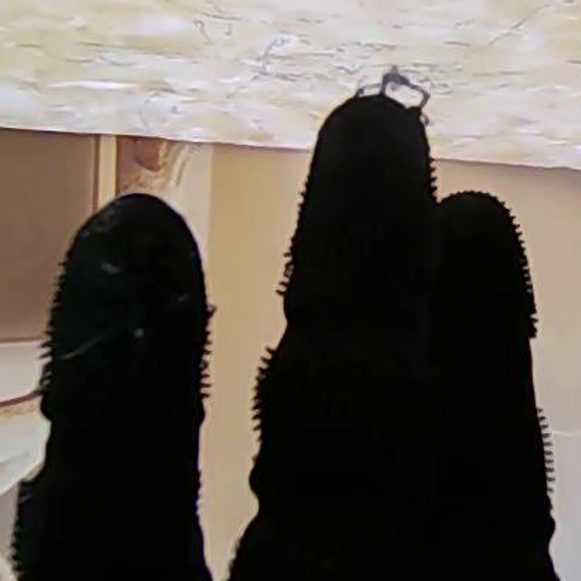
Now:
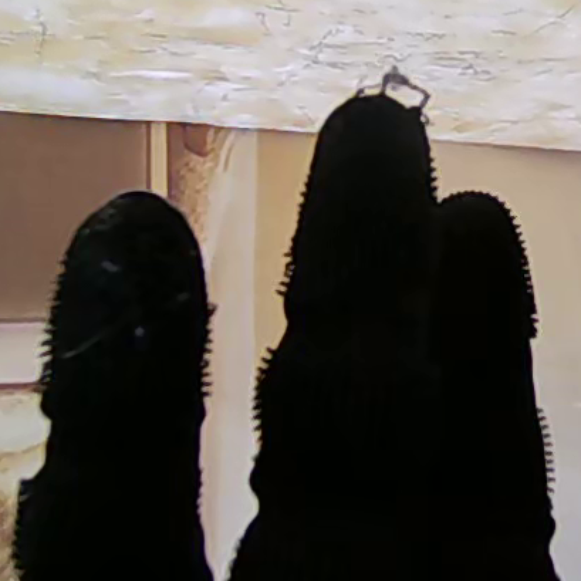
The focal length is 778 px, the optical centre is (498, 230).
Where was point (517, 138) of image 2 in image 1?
[483, 154]
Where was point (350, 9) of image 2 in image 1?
[292, 17]
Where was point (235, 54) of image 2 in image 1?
[178, 65]
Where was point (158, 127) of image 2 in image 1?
[107, 140]
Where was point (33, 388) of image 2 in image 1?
out of view
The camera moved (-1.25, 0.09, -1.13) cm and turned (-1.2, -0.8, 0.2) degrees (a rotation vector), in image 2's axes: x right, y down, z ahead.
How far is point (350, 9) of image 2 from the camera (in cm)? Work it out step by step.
Match in image 1: (292, 17)
Lens distortion: small
Corrected for the turn = (292, 17) rotated by (1.2, 0.8, -0.2) degrees = (302, 1)
Parallax in x = 302 - 350 = -48 px
Pixels from centre = 302 - 498 = -196 px
Depth = (focal length × move right - pixels from centre × move ahead) / parallax = (778 × (-1.25) - (-196) × (-1.13)) / (-48) = (-972.5 - 221.48) / (-48) = -1193.98 / (-48) = 24.9 cm
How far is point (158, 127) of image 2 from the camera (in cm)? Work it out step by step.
Match in image 1: (107, 140)
Lens distortion: small
Corrected for the turn = (107, 140) rotated by (1.2, 0.8, -0.2) degrees = (119, 125)
Parallax in x = 119 - 158 = -39 px
Pixels from centre = 119 - 498 = -379 px
Depth = (focal length × move right - pixels from centre × move ahead) / parallax = (778 × (-1.25) - (-379) × (-1.13)) / (-39) = (-972.5 - 428.27) / (-39) = -1400.77 / (-39) = 35.9 cm
